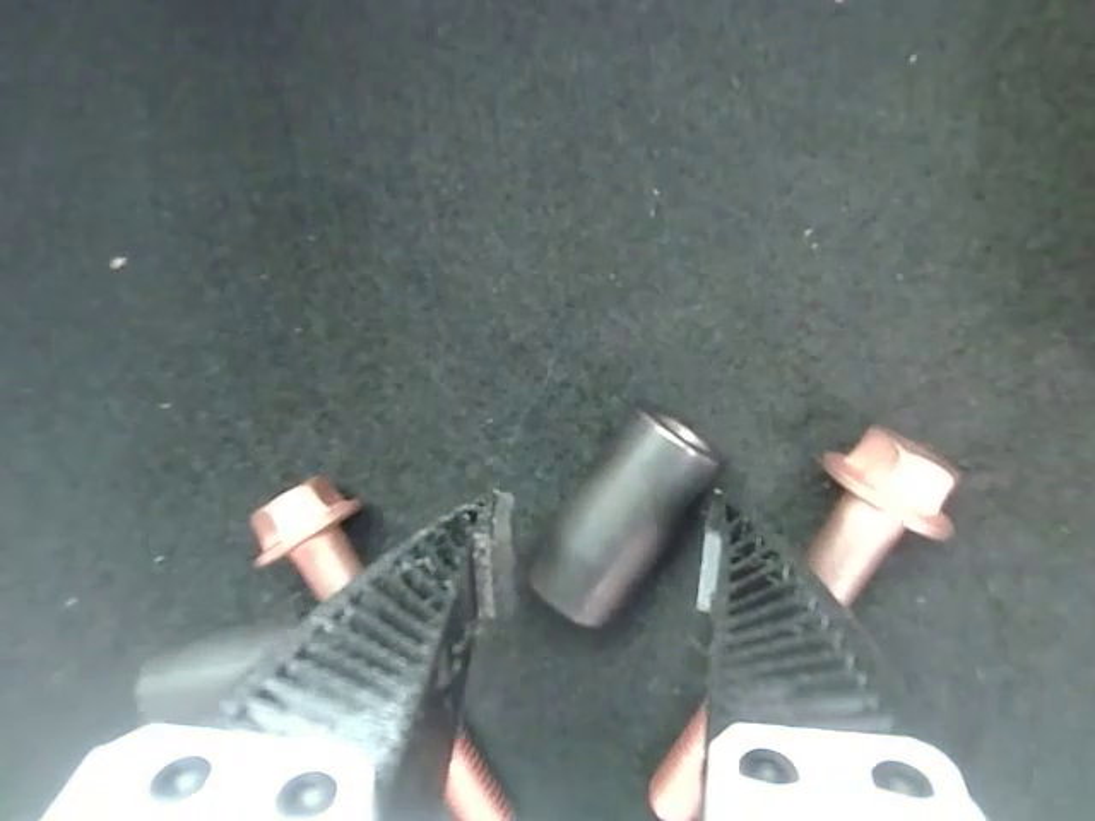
[request] How wide should I open the fingers to get around the sleeve?
[reply] 17 mm
[request] How far does the sleeve extend at its longest?
[reply] 37 mm
[request] What's the distance to the copper-coloured bolt from the camera position?
[reply] 112 mm
